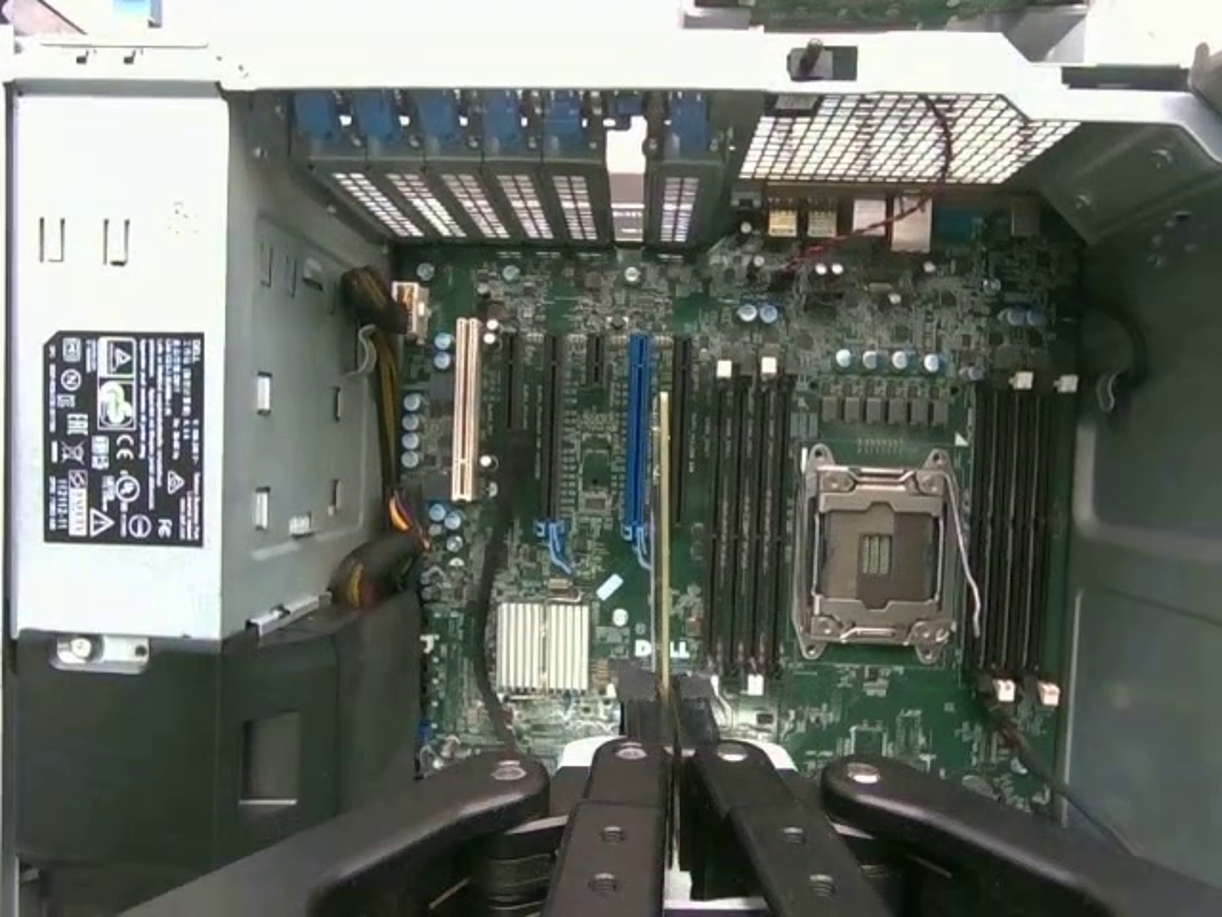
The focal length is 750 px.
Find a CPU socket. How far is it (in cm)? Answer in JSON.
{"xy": [871, 539], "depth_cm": 35.7}
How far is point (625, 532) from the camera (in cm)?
35.5
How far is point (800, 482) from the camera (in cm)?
35.6
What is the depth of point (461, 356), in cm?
35.0
